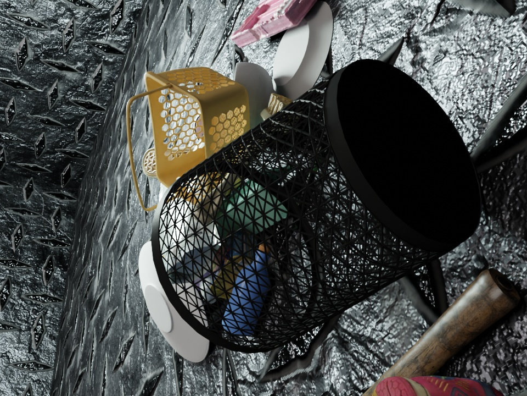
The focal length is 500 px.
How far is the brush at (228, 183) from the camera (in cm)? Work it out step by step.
Edge pixels: (283, 95), (199, 221)
Physical size across the view ≈ 19.9 cm
Apparent size = √((283 − 199)² + (221 − 95)²) = 151 px
Distance = focal length × physical size / apparent size = 500 × 19.9 / 151 = 65.9 cm
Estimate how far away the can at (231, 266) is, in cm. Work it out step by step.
Edge pixels: (244, 230), (221, 298)
Physical size across the view ≈ 11.0 cm
Apparent size = √((244 − 221)² + (298 − 230)²) = 72 px
Distance = focal length × physical size / apparent size = 500 × 11.0 / 72 = 76.4 cm
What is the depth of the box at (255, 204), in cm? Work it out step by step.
Edge pixels: (221, 238), (270, 192)
Physical size across the view ≈ 10.1 cm
Apparent size = √((270 − 221)² + (238 − 192)²) = 67 px
Distance = focal length × physical size / apparent size = 500 × 10.1 / 67 = 75.4 cm
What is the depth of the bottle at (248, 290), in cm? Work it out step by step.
Edge pixels: (264, 245), (232, 334)
Physical size across the view ≈ 13.4 cm
Apparent size = √((264 − 232)² + (334 − 245)²) = 95 px
Distance = focal length × physical size / apparent size = 500 × 13.4 / 95 = 70.5 cm
